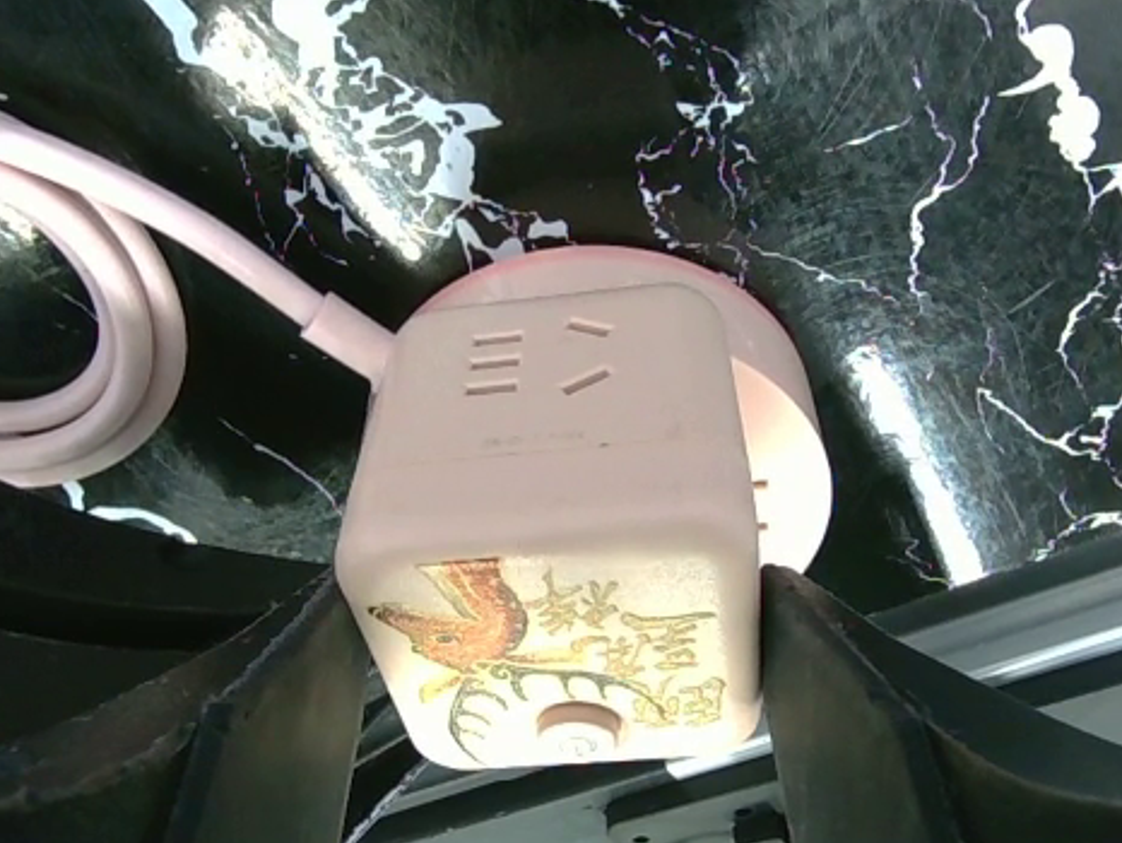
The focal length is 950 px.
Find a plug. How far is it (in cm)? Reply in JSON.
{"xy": [550, 559], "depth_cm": 11.7}
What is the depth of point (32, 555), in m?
0.151
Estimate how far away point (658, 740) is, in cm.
14.0
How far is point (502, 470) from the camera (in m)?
0.122
